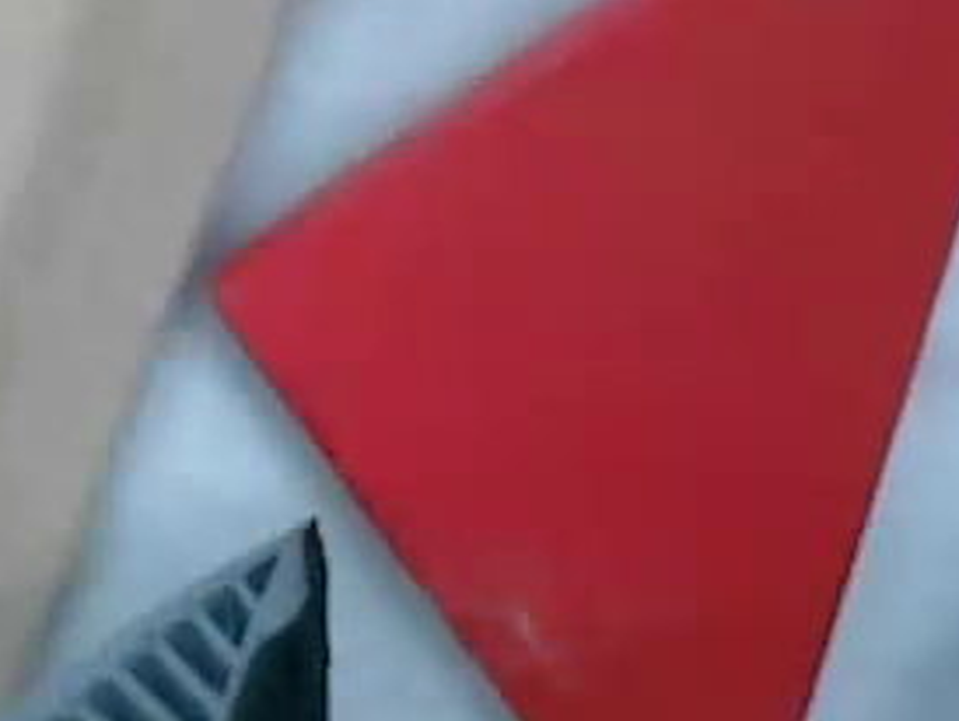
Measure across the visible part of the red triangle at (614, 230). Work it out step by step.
True span ~ 4.1 cm
Opposite edges: (372, 154), (927, 328)
Apparent span = sqrt((927 - 372)**2 + (328 - 154)**2) = 582 px
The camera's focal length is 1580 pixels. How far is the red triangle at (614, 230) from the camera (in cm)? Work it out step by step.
Depth = focal length * true span / apparent span = 1580 * 4.1 / 582 = 11.1 cm
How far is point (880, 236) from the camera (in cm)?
10.9
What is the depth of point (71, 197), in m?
0.12
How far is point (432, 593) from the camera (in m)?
0.12
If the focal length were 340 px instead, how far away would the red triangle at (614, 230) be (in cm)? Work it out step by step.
Depth = focal length * true span / apparent span = 340 * 4.1 / 582 = 2.4 cm
